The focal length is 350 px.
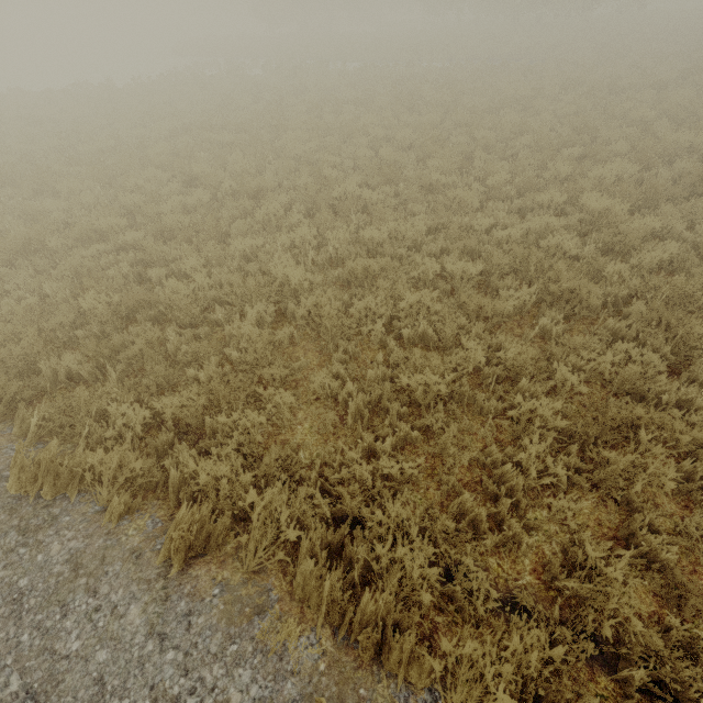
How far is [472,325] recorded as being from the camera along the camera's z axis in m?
5.03

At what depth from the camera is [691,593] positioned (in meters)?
3.03

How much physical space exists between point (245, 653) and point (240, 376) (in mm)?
2706

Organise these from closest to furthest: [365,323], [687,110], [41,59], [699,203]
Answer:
[365,323] < [699,203] < [687,110] < [41,59]

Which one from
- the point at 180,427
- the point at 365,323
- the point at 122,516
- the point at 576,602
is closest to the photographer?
the point at 576,602

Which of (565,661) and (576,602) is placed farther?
(576,602)

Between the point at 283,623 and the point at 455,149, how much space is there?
11.3 metres

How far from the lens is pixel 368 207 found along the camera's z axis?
817cm

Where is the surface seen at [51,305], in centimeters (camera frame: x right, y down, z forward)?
(-528, -80, 617)

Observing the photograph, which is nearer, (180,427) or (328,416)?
(328,416)

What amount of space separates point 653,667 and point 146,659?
364cm

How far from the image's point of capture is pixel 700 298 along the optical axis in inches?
198

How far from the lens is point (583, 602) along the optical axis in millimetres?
2939

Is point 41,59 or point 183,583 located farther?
point 41,59

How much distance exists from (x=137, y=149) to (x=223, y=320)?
413 inches

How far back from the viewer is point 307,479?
3744mm

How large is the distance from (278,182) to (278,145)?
2676 mm

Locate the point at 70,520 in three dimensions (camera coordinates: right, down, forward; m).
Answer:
(-2.57, 1.55, 3.22)

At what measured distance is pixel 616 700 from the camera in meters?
2.60

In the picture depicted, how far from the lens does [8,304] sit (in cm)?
590

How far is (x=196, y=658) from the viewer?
248cm

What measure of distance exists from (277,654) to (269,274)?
5171 mm
